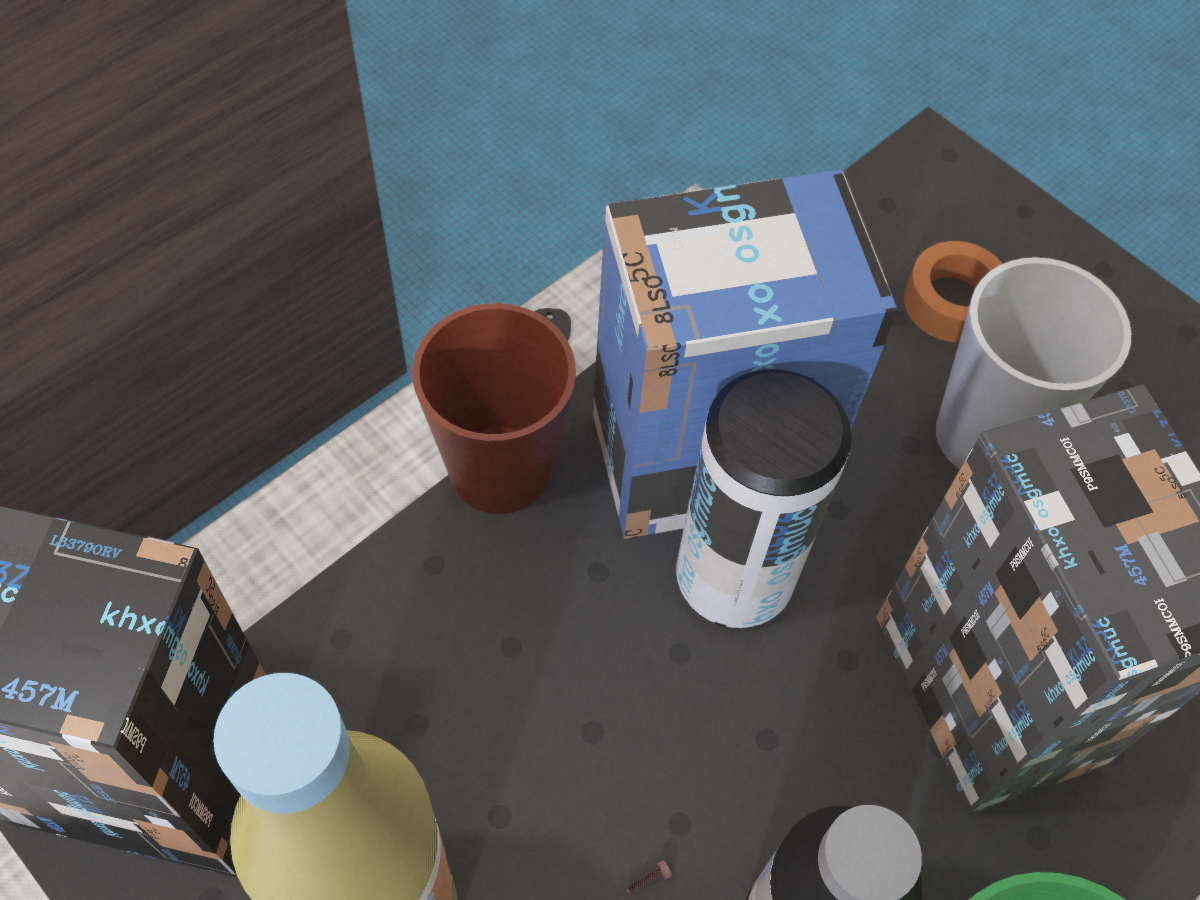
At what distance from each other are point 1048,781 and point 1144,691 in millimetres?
118

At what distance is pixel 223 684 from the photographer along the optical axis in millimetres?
455

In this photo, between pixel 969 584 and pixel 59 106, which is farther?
pixel 59 106

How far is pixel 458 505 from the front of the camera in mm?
607

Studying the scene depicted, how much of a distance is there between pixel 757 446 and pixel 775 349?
38 millimetres

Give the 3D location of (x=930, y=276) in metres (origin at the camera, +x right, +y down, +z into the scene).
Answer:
(0.168, -0.088, 0.673)

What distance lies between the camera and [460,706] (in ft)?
1.839

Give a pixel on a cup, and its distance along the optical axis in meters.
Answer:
[1035,339], 0.604 meters

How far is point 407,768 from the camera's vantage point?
401 millimetres

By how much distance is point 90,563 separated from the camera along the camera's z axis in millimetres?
399

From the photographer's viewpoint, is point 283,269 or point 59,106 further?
point 283,269

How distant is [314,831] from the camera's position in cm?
34.3

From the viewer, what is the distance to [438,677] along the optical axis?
56.7cm

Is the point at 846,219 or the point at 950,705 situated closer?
the point at 846,219

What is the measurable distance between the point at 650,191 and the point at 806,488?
1.068 meters

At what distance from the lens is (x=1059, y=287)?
1.890 ft

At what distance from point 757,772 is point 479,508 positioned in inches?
6.67

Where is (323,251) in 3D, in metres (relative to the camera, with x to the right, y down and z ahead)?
(-0.234, -0.168, 1.123)
